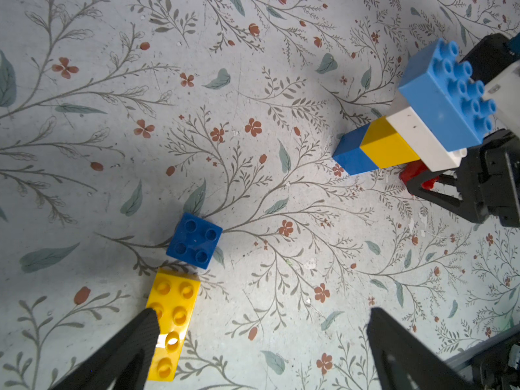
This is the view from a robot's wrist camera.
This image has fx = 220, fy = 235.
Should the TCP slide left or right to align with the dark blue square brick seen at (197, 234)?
Pretty sure it's left.
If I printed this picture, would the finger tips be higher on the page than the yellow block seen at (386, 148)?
No.
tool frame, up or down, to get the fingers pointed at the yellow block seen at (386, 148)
It's up in the gripper's frame.
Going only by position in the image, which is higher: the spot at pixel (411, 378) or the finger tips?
The finger tips are higher in the image.
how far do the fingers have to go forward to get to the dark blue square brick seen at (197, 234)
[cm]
About 7.2cm.
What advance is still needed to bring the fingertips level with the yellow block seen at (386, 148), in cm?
About 12.2cm along the axis.
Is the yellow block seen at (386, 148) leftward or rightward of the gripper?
Confirmed: right.
